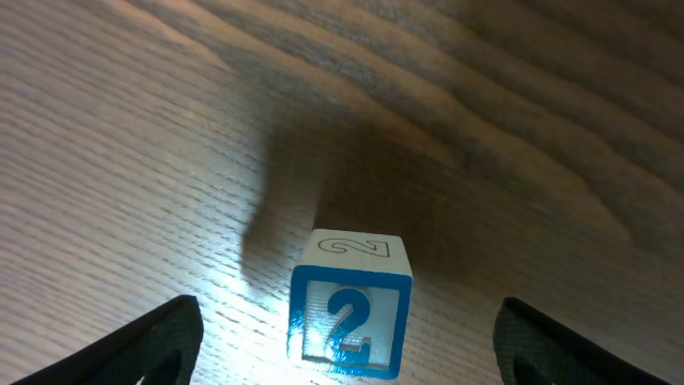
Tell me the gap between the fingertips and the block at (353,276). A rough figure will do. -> ~0.02 metres
